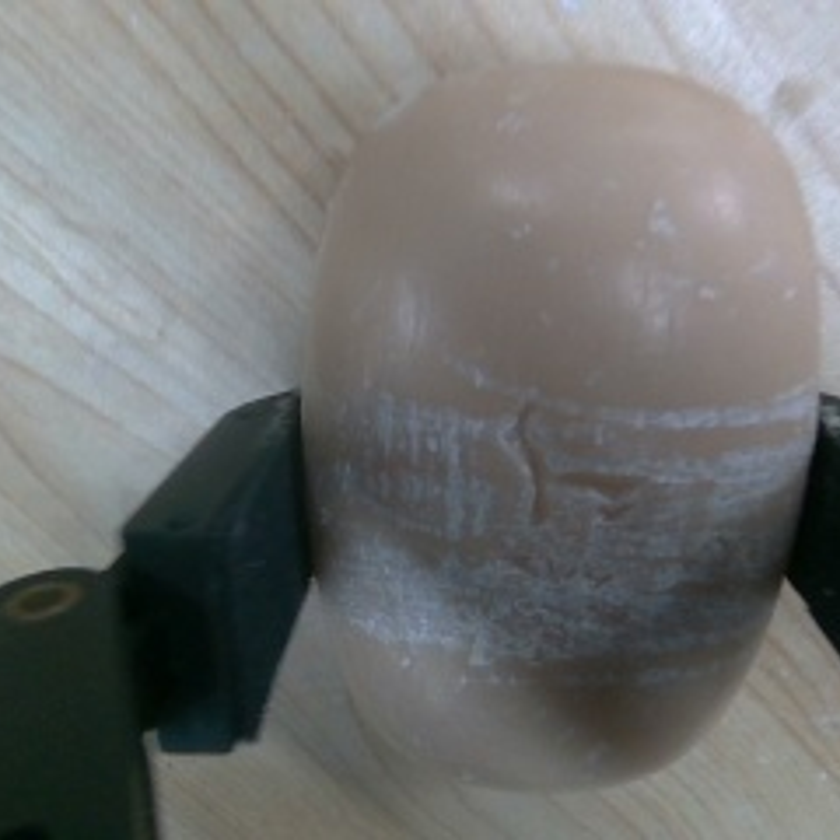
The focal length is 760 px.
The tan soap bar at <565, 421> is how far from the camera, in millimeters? About 70 millimeters
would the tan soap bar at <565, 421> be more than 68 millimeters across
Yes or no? No
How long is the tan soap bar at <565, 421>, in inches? About 3.0 inches
